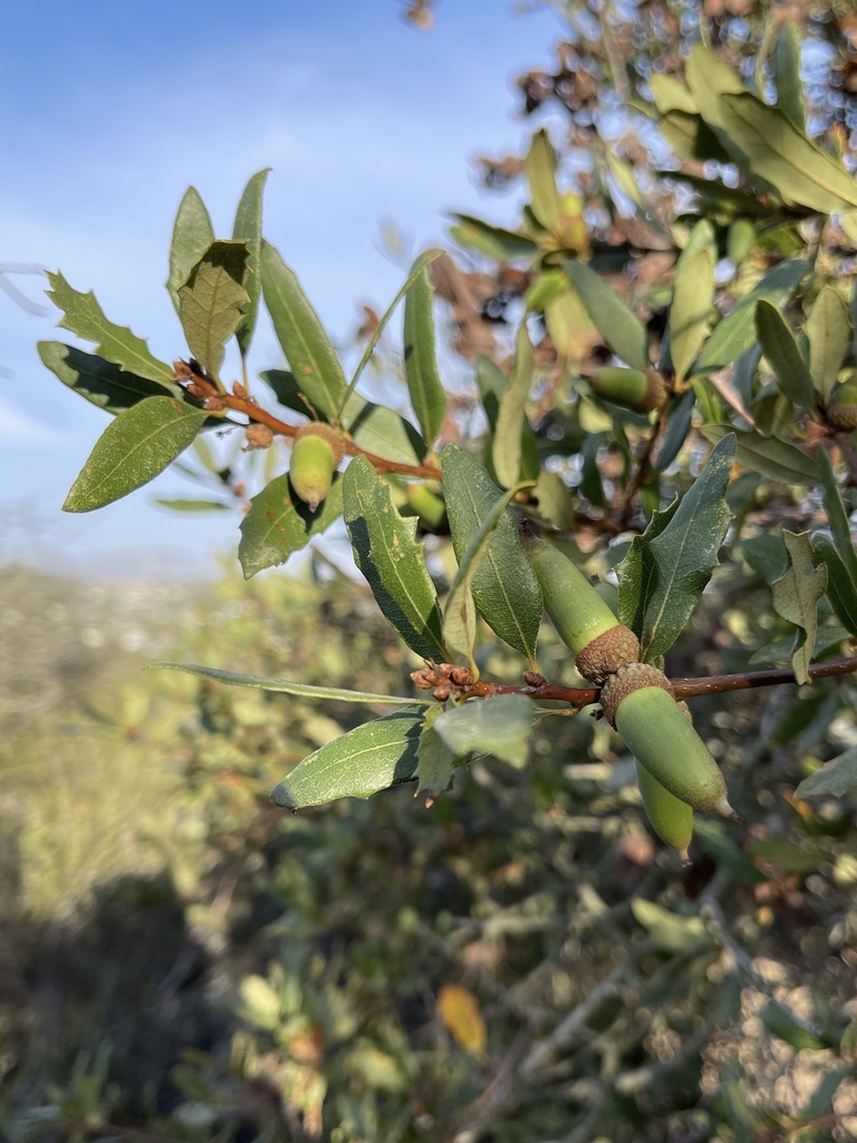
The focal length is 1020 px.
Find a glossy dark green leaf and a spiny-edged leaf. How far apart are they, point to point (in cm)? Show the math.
Glossy dark green leaf: pixel (675, 558), depth: about 14.6 cm
Spiny-edged leaf: pixel (286, 685), depth: about 13.9 cm
Offset in the image plane: about 5.7 cm
Depth offset = 14.6 - 13.9 = 0.7 cm
Distance = sqrt(offset in the image plane^2 + depth offset^2) = sqrt(5.7^2 + 0.7^2) = 5.7 cm
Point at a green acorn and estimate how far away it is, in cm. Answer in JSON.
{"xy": [664, 737], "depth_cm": 12.8}
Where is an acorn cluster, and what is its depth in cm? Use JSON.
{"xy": [633, 701], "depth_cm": 13.3}
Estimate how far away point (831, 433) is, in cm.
20.3
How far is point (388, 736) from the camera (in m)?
0.15
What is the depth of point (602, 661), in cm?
14.1
